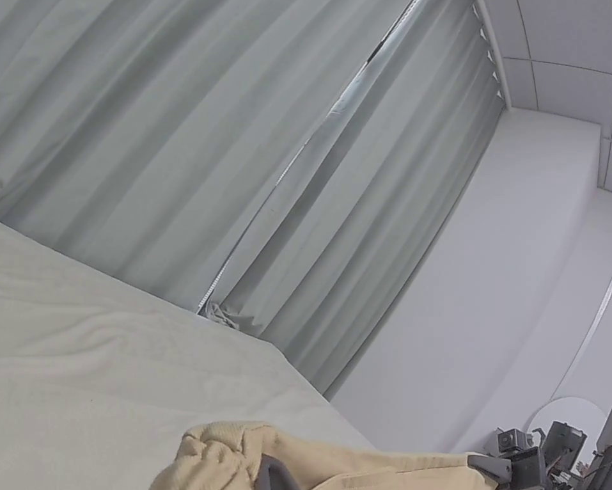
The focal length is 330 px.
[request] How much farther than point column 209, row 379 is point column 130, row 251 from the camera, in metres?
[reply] 0.299 m.
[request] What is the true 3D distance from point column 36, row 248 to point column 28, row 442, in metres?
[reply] 0.756 m.
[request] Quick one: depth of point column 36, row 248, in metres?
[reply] 0.794 m.
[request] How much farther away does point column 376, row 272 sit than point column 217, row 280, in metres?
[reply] 0.637 m.
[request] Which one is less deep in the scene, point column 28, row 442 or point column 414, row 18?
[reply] Point column 28, row 442.
